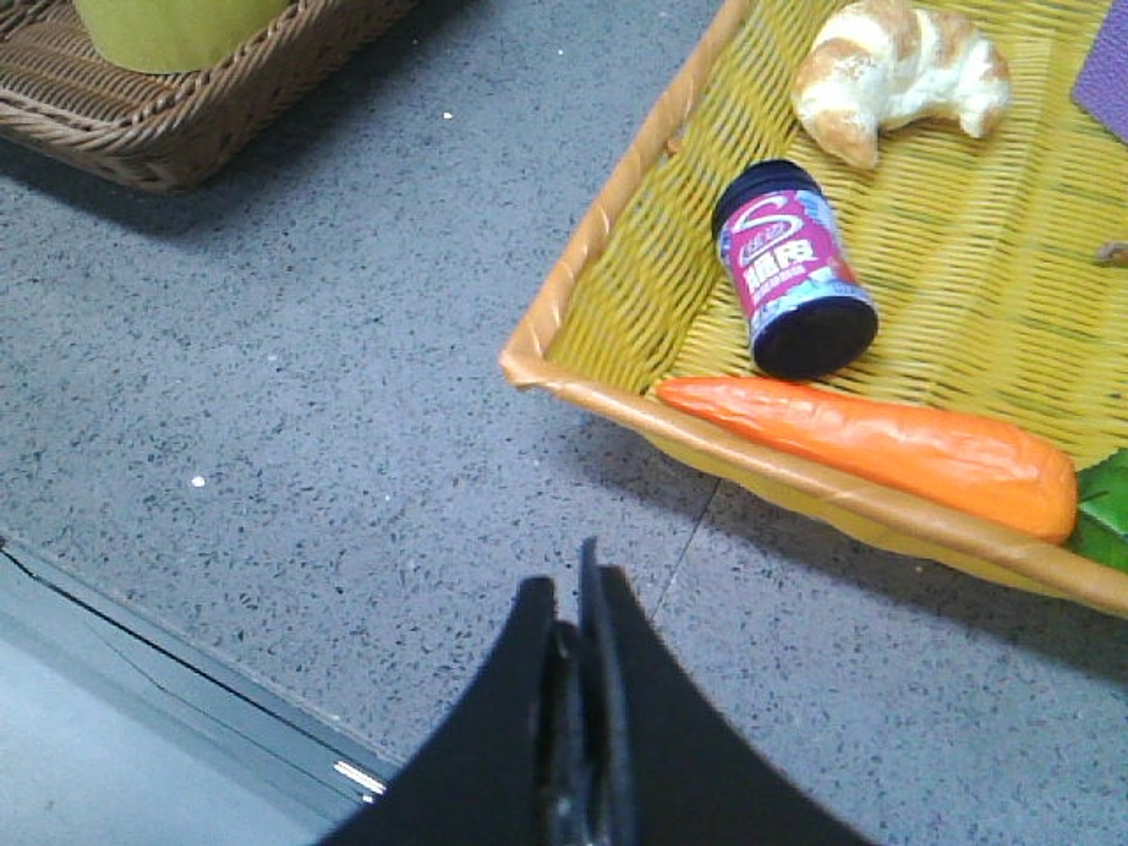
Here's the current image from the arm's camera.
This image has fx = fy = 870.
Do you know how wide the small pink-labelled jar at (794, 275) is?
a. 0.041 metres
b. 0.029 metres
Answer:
a. 0.041 metres
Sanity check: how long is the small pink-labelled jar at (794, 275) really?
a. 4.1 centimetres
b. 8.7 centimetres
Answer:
b. 8.7 centimetres
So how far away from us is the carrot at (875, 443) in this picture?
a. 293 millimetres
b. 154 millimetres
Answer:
a. 293 millimetres
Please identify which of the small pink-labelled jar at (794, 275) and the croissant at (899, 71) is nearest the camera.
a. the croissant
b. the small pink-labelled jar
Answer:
b. the small pink-labelled jar
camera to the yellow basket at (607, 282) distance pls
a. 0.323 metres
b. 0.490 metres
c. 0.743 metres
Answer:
a. 0.323 metres
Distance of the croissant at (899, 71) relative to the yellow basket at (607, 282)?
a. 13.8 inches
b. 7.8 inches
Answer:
b. 7.8 inches
